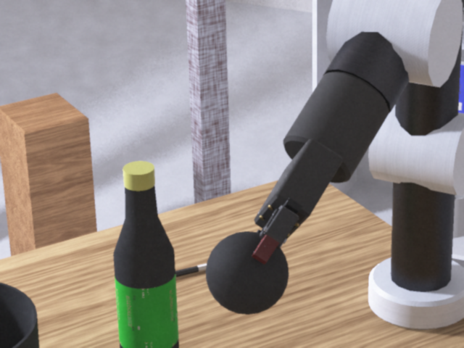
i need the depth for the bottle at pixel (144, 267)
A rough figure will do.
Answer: 140 cm
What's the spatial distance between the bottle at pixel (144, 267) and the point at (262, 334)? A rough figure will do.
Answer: 20 cm
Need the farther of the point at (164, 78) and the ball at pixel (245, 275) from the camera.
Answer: the point at (164, 78)
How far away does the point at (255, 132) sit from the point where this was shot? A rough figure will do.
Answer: 399 cm
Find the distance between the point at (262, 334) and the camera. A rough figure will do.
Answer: 154 cm
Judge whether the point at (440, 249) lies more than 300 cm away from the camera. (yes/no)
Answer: no
